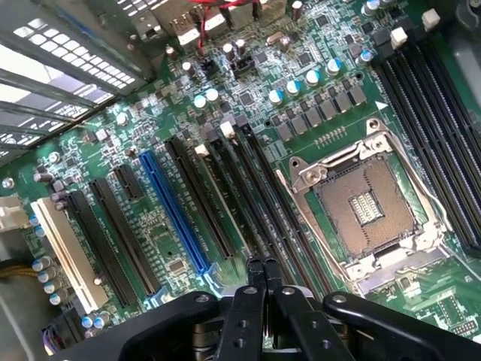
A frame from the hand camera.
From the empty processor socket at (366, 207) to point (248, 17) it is one hundred forty-seven millimetres.
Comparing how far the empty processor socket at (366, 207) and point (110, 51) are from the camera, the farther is the empty processor socket at (366, 207).
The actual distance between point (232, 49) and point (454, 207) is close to one hundred seventy-six millimetres.
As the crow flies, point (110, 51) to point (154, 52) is fifty-four millimetres.
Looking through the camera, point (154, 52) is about two hundred three millimetres away.
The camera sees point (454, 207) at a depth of one hundred eighty-eight millimetres.
